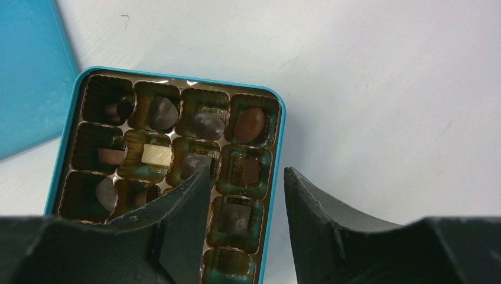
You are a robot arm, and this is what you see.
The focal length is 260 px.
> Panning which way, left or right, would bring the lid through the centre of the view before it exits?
Left
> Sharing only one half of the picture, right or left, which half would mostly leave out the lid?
Right
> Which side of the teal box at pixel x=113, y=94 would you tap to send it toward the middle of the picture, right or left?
Left
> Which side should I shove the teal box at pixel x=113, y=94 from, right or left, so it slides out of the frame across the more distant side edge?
Left
